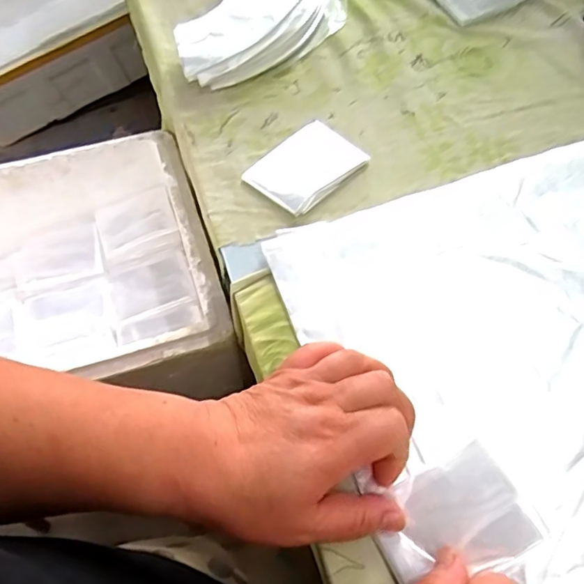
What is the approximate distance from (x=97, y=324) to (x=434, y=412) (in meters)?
0.352

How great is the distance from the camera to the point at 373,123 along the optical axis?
0.483 m

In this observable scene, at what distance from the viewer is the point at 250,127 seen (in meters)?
0.486

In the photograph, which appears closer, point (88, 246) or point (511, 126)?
point (511, 126)

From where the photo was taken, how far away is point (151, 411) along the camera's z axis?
290mm

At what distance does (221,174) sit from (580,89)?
337 millimetres

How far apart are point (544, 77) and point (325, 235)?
280 millimetres

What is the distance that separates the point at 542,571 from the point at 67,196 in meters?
0.550

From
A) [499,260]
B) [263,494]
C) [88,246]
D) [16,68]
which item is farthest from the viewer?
[16,68]

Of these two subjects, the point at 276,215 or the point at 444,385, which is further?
the point at 276,215

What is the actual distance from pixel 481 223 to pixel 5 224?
50.2 cm

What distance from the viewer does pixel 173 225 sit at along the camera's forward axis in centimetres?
58.3

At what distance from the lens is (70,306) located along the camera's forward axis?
0.554 metres

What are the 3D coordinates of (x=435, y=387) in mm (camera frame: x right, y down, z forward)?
(96, 64, 358)

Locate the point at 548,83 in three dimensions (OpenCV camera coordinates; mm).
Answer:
(238, -193, 495)

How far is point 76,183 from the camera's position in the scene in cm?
58.0

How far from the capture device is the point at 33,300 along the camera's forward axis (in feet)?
1.863

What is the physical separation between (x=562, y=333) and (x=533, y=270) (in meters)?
0.051

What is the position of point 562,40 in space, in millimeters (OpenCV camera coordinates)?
(268, -249, 528)

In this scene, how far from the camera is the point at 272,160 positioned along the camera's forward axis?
1.492ft

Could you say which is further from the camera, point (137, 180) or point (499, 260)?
point (137, 180)

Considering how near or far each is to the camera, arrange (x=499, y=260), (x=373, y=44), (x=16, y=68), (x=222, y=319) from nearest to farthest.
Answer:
1. (x=499, y=260)
2. (x=222, y=319)
3. (x=373, y=44)
4. (x=16, y=68)

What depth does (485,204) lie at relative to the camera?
1.383 ft
